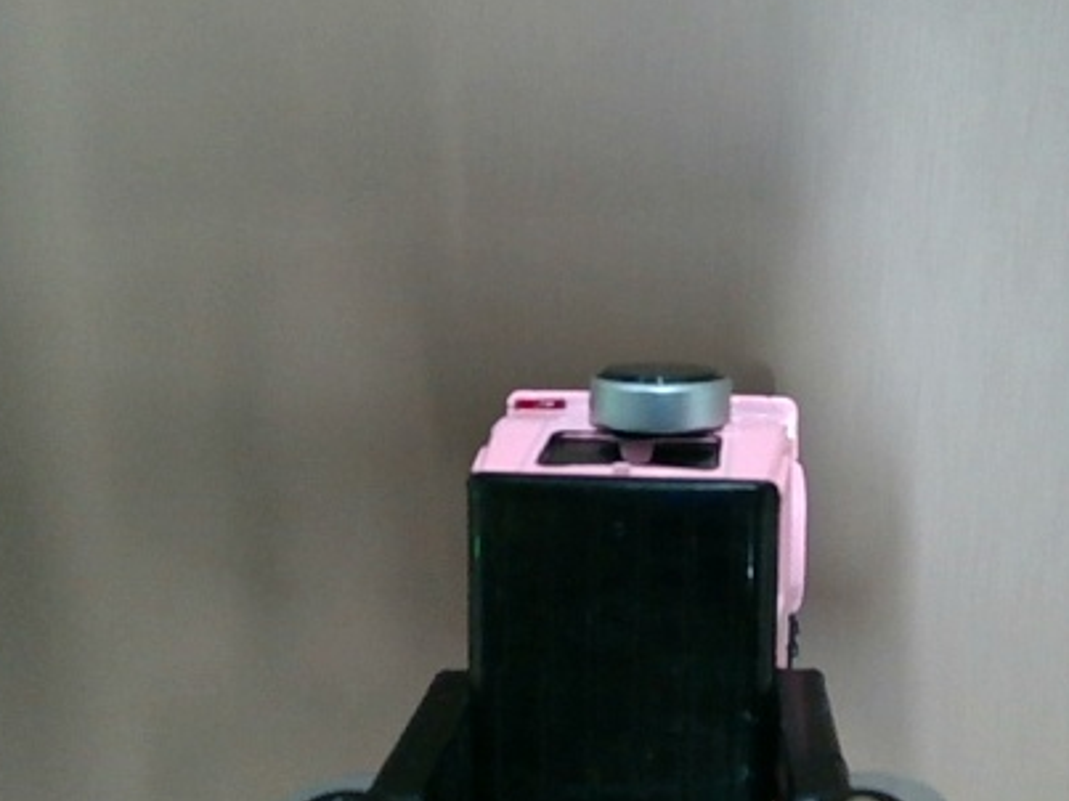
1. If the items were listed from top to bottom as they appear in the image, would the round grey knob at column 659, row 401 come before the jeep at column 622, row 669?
yes
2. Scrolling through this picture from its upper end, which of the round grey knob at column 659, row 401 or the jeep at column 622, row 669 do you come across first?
the round grey knob
